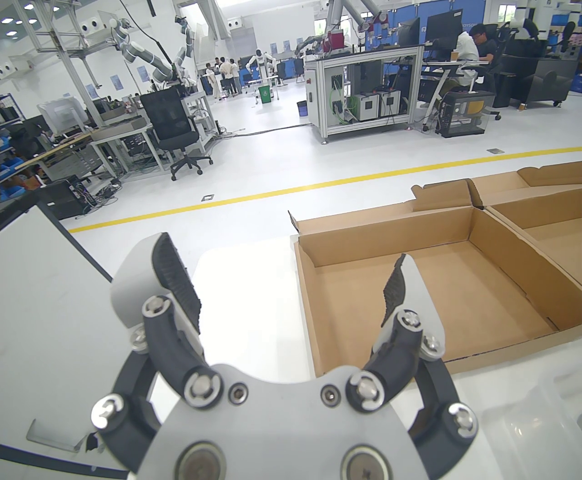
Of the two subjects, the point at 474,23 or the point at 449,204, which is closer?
the point at 449,204

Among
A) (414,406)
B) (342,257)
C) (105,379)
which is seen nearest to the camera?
(414,406)

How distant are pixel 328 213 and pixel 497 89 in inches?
143.65

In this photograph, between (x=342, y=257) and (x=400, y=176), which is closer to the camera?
(x=342, y=257)

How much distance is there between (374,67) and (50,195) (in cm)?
447.0

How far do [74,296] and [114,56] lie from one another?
4.999 meters

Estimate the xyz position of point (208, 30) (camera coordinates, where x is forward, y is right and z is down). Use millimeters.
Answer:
(4468, -1654, -4658)

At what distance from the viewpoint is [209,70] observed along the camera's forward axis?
5.210 metres

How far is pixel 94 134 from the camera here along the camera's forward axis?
9.631 feet

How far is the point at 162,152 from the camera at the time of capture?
3.335m

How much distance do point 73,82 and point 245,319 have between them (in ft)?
14.794

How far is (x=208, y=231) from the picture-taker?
1.846 metres

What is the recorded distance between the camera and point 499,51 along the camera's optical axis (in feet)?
8.059

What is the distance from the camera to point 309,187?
81.78 inches

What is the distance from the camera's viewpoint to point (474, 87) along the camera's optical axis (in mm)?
2599

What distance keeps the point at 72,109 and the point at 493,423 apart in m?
4.823

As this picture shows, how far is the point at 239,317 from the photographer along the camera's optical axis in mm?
365

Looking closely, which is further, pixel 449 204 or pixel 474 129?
pixel 474 129

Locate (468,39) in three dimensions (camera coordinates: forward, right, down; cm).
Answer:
(231.8, 223.1, -246.9)

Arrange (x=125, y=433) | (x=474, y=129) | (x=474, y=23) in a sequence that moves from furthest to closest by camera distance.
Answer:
(x=474, y=23) → (x=474, y=129) → (x=125, y=433)

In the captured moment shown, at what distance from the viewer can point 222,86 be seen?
18.503ft

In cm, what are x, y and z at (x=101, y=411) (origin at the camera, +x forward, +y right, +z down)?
(6.1, -5.6, 5.1)

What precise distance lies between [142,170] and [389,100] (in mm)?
3745
